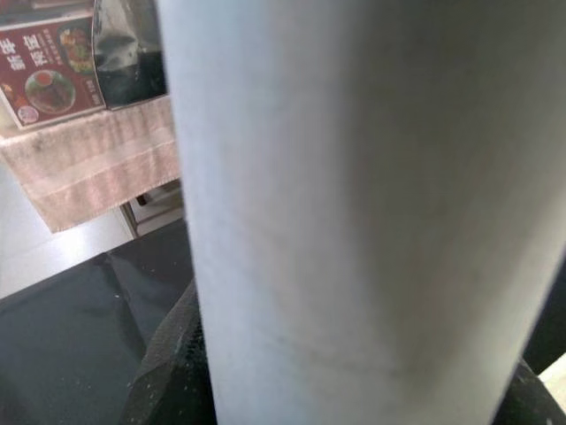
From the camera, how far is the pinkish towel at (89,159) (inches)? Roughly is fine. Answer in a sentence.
From the viewpoint of this photo, the pinkish towel at (89,159) is 30 inches away.
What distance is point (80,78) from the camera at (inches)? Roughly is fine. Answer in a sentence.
Seen from the camera, point (80,78) lies at a depth of 28 inches.
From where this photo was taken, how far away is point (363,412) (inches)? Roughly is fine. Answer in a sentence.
The distance between the lens and point (363,412) is 2 inches.
